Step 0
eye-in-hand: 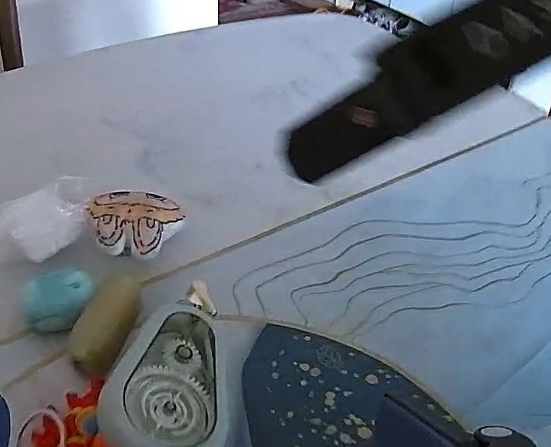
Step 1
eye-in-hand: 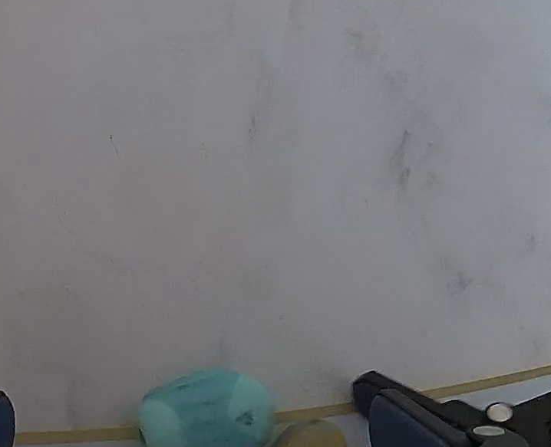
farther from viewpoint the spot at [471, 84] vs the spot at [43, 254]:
the spot at [471, 84]
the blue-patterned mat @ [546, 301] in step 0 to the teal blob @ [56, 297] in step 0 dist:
262 millimeters
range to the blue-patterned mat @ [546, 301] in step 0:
302 millimeters
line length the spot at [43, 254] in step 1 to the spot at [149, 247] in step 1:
35 millimeters
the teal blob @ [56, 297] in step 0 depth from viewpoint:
248 millimeters
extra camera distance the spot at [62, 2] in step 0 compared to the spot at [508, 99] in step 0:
607 millimeters
